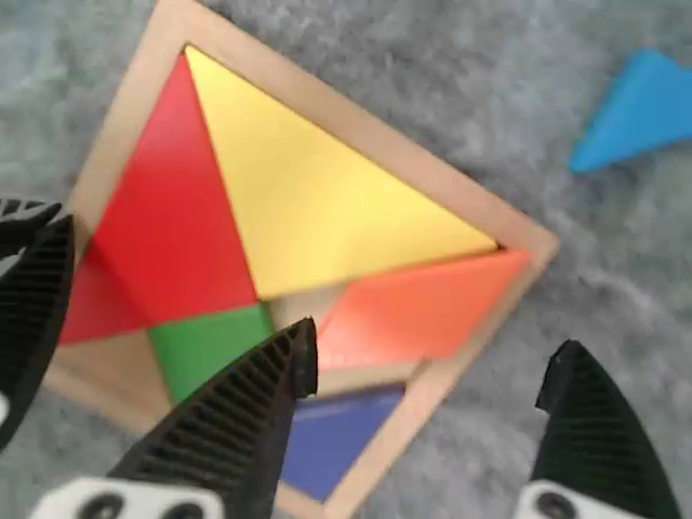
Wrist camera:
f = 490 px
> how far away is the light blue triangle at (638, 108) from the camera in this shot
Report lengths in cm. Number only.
13.1
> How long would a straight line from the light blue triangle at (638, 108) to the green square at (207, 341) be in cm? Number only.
14.2
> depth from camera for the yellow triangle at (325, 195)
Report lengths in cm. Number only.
14.2
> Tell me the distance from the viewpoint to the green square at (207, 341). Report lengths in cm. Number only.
15.7
